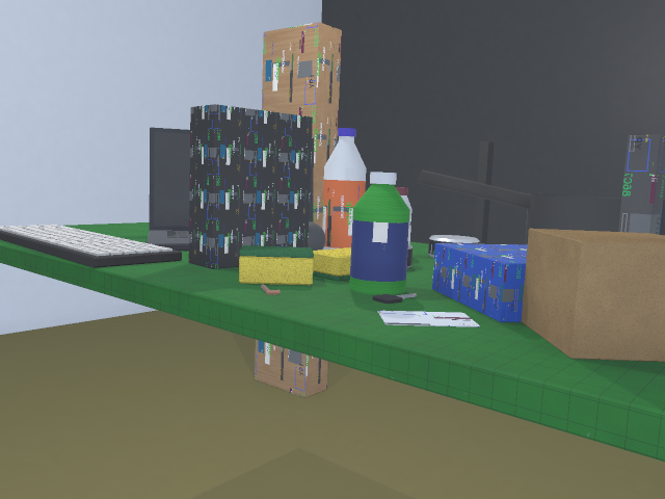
Looking at this photo, what's the depth of the sponge at x=275, y=265? I need it in cm. 69.1 centimetres
Between the card at x=427, y=318 and the sponge at x=275, y=265, how far is it? I need it in cm. 21.5 centimetres
Which has the lower depth value, the keyboard at x=86, y=245 or the key at x=392, y=298? the key
